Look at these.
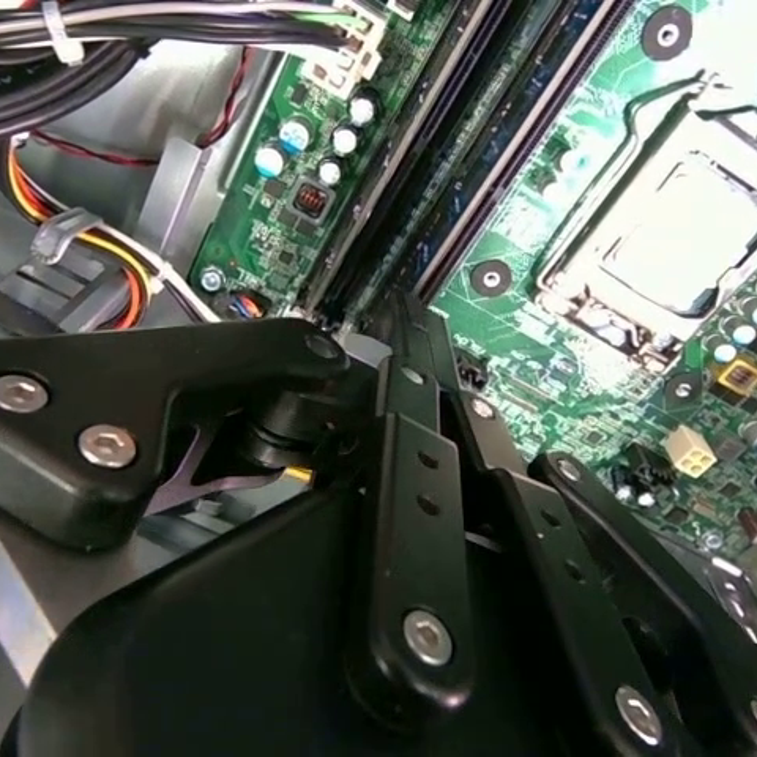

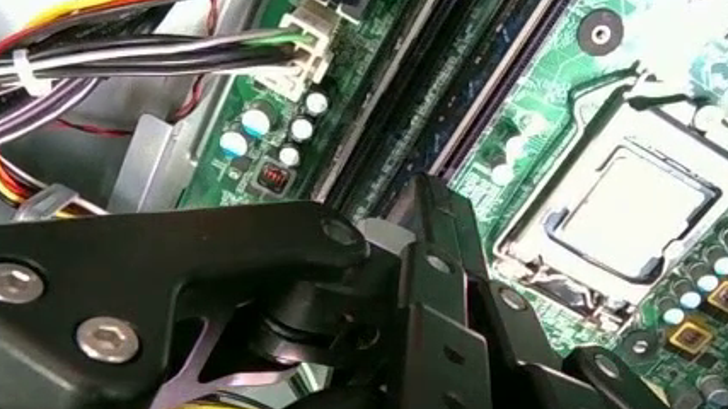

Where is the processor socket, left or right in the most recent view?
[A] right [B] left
[A]
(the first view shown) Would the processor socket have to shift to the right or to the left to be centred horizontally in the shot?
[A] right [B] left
[B]
